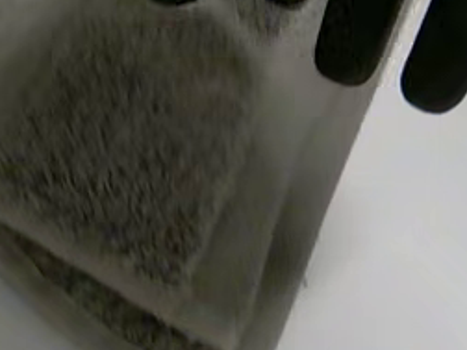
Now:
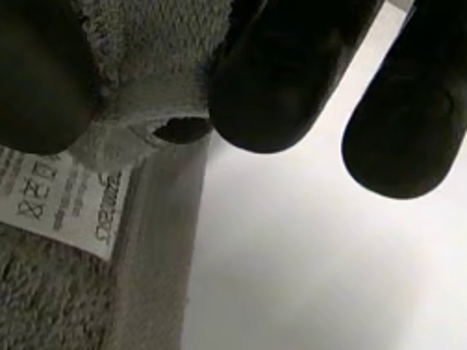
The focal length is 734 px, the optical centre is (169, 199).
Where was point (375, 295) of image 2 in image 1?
[434, 300]
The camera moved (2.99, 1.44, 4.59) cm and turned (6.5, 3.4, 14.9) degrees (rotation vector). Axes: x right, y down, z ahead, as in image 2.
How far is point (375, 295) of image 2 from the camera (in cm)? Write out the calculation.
Same point in image 1: (434, 300)
Lens distortion: small
Without the rotation = (434, 300) rotated by (-6.5, -3.4, -14.9) degrees = (418, 316)
Disparity in x = 418 - 375 = 43 px
Pixels from centre = 418 - 169 = 249 px
Depth = (focal length · move right - pixels from centre · move ahead) / disparity = (734 · 2.99 - 249 · 4.59) / 43 = (2194.66 - 1142.91) / 43 = 1051.75 / 43 = 24.5 cm
